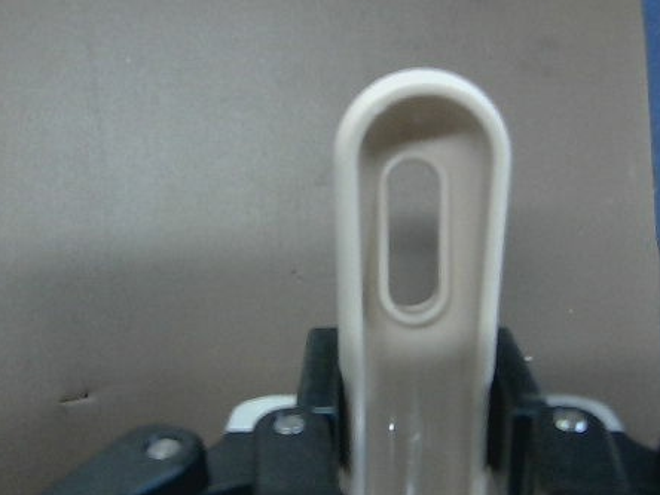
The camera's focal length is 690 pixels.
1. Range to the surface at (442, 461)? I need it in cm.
15.5 cm.
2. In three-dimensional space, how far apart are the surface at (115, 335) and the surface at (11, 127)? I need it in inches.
3.0 in.
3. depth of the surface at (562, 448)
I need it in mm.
100 mm.
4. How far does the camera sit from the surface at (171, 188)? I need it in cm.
22.6 cm.
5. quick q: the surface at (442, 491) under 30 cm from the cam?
Yes.
